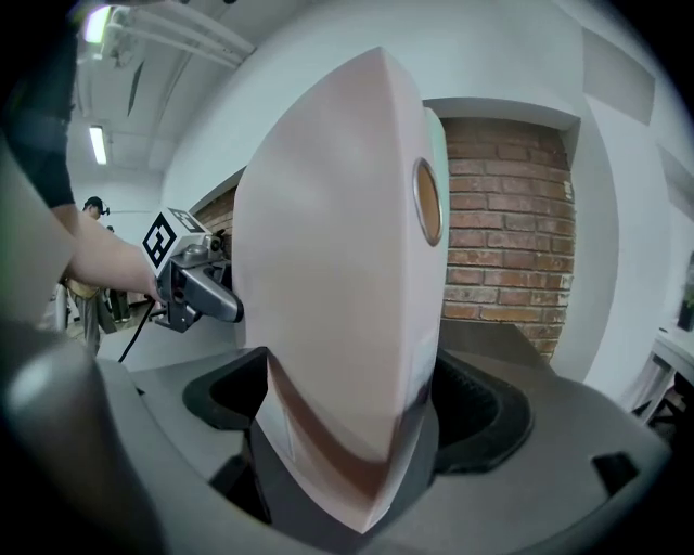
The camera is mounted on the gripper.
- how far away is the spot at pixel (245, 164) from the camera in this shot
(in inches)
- About 25.5 inches.
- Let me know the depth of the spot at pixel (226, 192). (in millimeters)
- Maybe 969 millimeters.
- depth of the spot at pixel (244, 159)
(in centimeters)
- I'd say 65.1 centimeters.
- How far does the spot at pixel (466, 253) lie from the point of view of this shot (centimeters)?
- Around 44.1 centimeters.
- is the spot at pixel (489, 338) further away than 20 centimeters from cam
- Yep.
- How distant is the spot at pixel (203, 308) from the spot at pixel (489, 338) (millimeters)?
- Approximately 580 millimeters.
